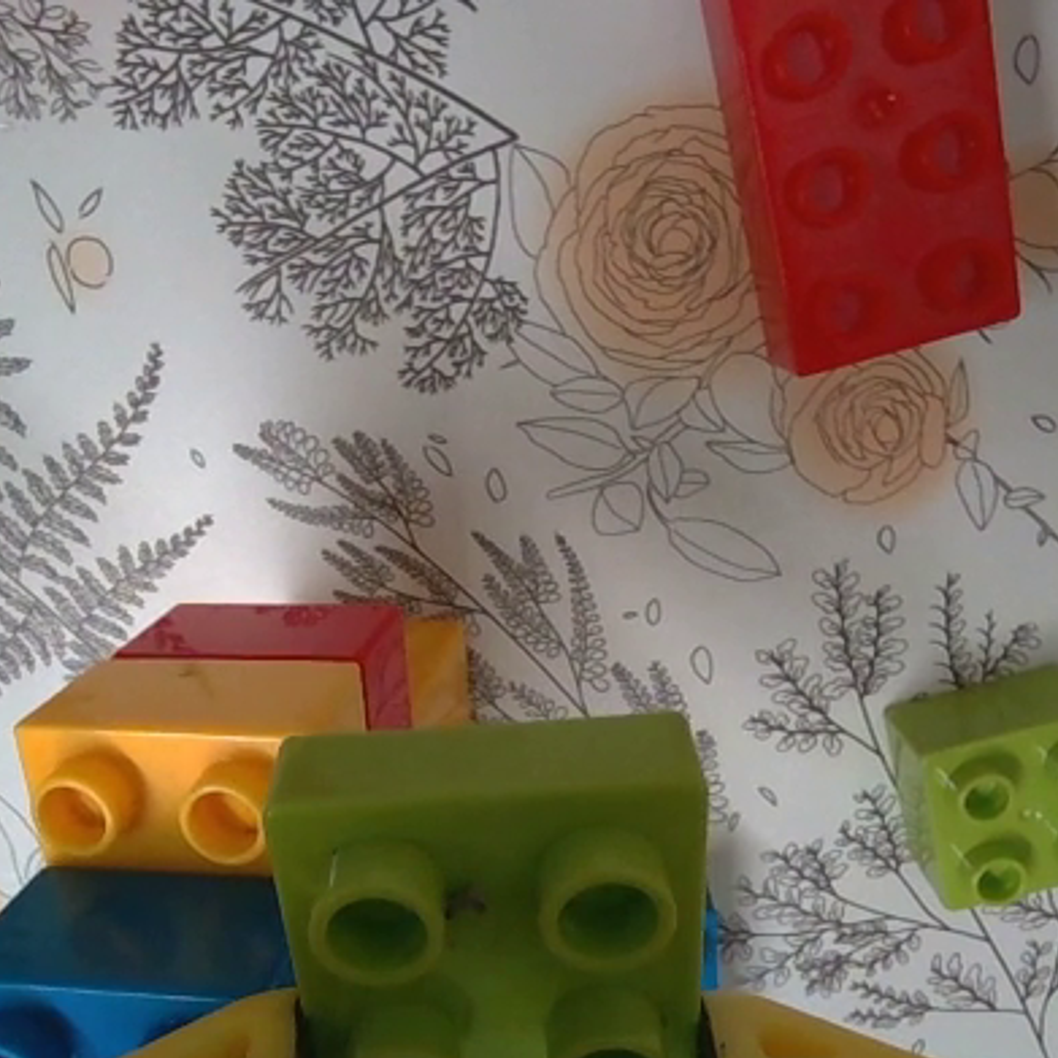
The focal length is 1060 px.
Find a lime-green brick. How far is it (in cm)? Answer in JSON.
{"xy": [493, 886], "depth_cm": 7.7}
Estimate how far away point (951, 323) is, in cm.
14.5
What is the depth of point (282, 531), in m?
0.178
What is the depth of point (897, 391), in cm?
16.8
